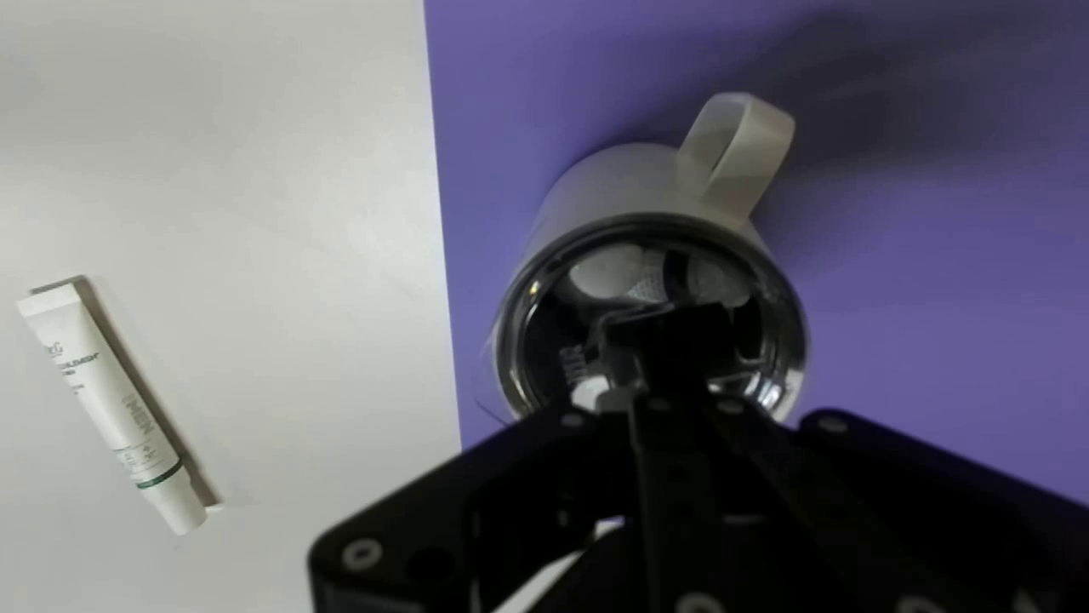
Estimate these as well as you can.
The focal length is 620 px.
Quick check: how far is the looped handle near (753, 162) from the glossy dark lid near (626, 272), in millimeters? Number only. 43
